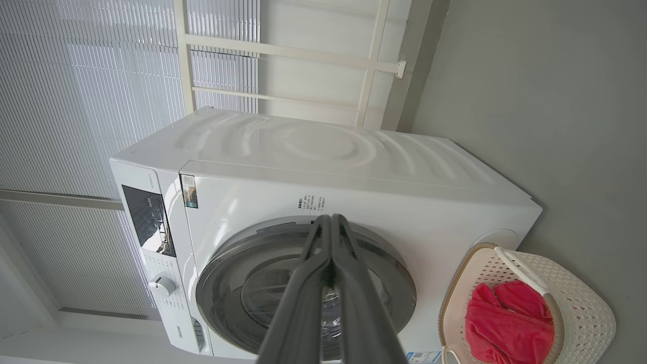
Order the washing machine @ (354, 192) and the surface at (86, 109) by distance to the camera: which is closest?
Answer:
washing machine @ (354, 192)
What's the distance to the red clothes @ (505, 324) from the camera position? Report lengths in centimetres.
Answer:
42.7
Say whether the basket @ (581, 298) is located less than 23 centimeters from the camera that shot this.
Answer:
no
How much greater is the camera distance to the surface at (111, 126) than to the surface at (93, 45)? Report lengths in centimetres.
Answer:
20.4
